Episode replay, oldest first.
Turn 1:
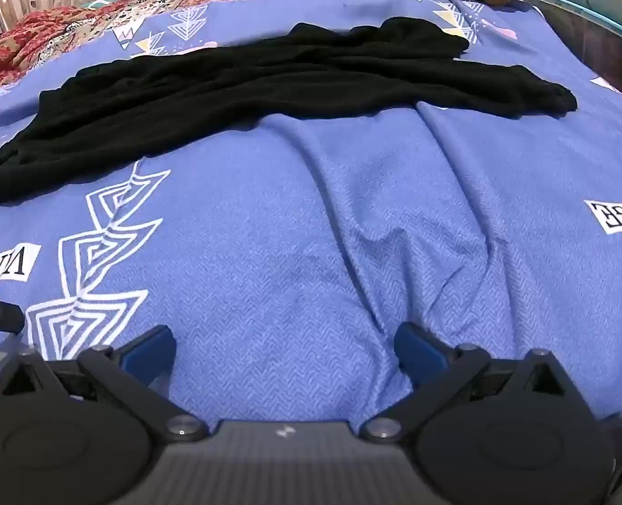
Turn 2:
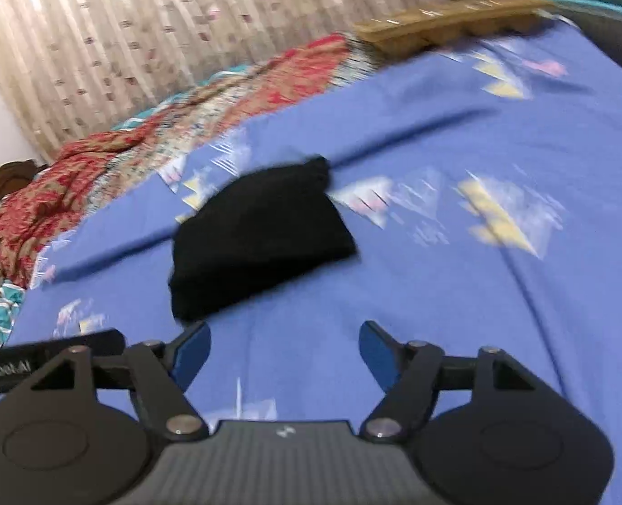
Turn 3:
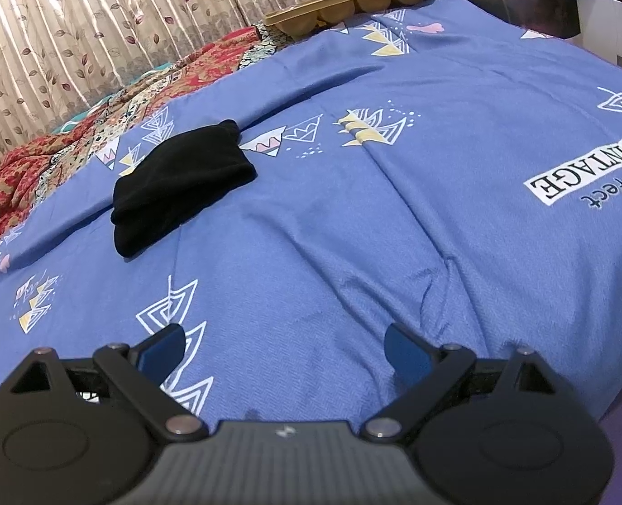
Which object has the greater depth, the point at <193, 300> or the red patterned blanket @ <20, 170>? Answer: red patterned blanket @ <20, 170>
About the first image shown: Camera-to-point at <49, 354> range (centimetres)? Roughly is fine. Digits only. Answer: 13
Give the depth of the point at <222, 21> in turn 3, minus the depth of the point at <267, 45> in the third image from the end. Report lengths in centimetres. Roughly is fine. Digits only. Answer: 73
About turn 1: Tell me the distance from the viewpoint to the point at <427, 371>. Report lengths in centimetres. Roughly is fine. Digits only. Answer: 9
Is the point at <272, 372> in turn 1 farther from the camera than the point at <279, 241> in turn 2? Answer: Nope.
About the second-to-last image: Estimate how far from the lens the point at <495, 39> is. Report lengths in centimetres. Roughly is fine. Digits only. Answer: 49
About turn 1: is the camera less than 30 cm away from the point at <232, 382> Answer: Yep.
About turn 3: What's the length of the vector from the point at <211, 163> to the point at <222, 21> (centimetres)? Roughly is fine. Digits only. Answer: 107
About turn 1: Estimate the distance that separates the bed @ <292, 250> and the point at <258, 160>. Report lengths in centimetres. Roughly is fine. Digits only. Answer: 8
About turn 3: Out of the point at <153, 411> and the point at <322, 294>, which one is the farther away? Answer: point at <322, 294>
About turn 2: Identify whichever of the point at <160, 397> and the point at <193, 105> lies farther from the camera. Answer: point at <193, 105>
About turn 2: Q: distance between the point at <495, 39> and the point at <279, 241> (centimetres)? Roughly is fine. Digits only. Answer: 58
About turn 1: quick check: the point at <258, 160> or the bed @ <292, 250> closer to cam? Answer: bed @ <292, 250>
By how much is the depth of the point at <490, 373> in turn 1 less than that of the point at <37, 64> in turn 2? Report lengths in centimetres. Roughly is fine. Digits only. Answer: 87
